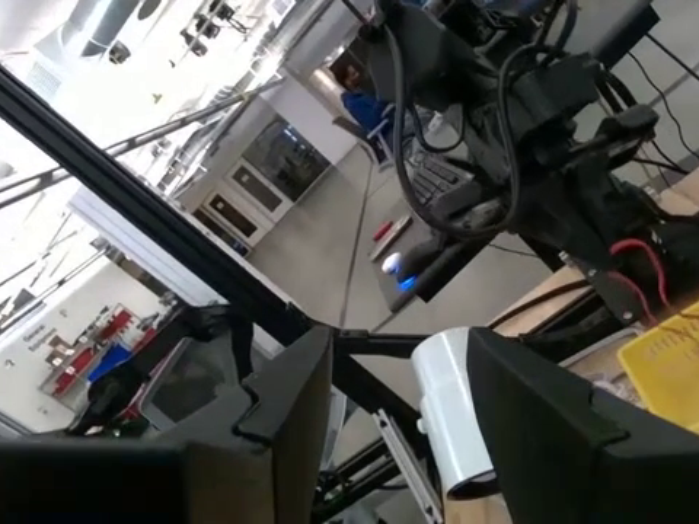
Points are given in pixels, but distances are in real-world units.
[INFO] distance the point at (307, 435) to the point at (178, 60): 497.6 cm
[INFO] the point at (490, 347) z-depth: 9.1 cm
[INFO] depth of the point at (50, 121): 50.8 cm
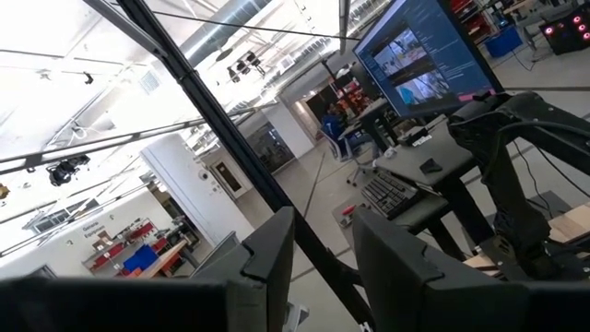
[INFO] distance the point at (275, 250) to the point at (123, 244): 547.2 cm
[INFO] the point at (79, 44) z-depth: 290.4 cm
[INFO] depth of the point at (123, 244): 467.9 cm
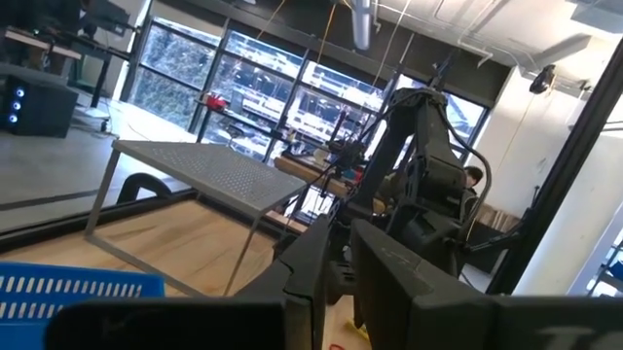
[INFO] distance the point at (523, 98) to the point at (358, 119): 195.7 cm
[INFO] the point at (452, 197) z-depth: 41.2 cm
[INFO] depth of the point at (223, 40): 425.7 cm
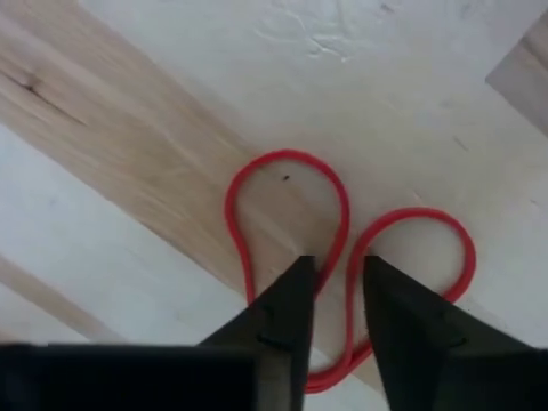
[INFO] distance the point at (1, 235) to the point at (413, 95): 11.0 cm
[INFO] the point at (413, 95) z-depth: 8.4 cm
[INFO] depth of the point at (413, 260): 9.4 cm
